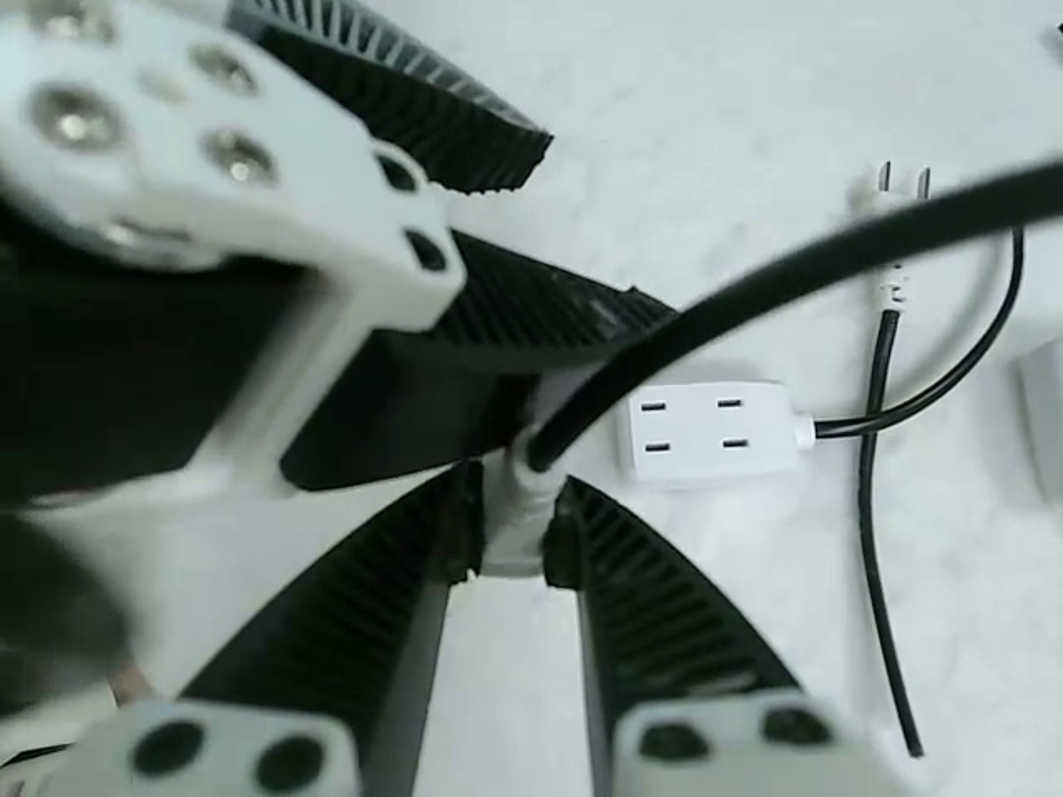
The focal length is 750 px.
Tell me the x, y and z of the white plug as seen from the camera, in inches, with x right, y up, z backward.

(-0.1, -0.9, -4.9)

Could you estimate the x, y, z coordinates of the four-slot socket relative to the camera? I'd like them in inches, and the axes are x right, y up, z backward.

(2.1, -0.5, -8.6)

